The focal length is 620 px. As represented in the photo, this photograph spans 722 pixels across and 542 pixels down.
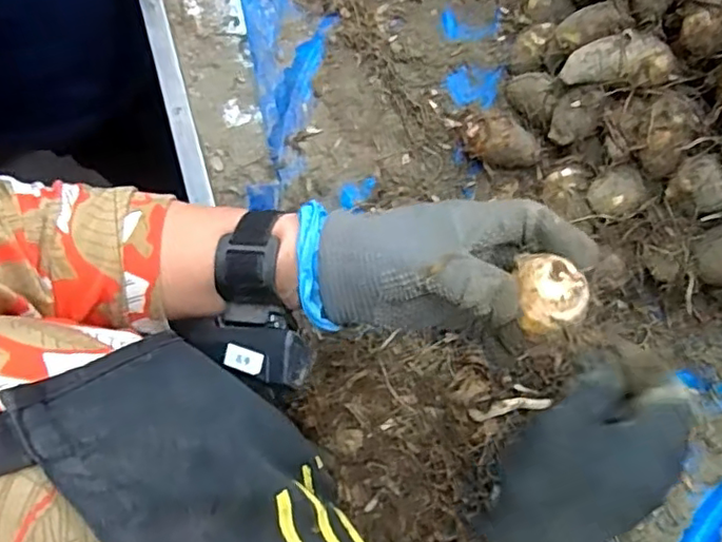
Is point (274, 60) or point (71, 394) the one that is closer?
point (71, 394)

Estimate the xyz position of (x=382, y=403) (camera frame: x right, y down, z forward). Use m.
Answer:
(0.016, 0.099, 0.462)

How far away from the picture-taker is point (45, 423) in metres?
0.214

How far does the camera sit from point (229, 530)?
9.58 inches

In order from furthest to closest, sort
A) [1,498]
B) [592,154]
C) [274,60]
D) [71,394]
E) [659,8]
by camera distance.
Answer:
[274,60] > [592,154] > [659,8] > [71,394] > [1,498]

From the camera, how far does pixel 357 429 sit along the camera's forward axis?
1.498 feet

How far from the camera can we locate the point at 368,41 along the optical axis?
0.562 meters

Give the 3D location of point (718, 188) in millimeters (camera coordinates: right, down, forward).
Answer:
(259, -60, 431)

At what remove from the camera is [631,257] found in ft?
1.533

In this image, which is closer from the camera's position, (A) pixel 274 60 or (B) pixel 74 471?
(B) pixel 74 471

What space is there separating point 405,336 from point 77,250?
24.1 centimetres

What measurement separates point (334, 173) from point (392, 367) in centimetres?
18.2

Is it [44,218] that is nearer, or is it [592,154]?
[44,218]

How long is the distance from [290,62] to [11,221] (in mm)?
311

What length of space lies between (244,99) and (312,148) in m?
0.079

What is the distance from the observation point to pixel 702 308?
0.486m

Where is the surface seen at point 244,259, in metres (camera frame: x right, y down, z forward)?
(-0.063, -0.006, 0.339)

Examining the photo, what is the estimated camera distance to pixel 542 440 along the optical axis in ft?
1.011

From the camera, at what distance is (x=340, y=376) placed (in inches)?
18.50

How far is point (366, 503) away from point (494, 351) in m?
0.145

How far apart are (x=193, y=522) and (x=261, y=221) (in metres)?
0.167

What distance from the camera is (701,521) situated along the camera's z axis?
0.459 m

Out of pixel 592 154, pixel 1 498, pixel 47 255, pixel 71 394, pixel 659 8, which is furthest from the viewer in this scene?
pixel 592 154
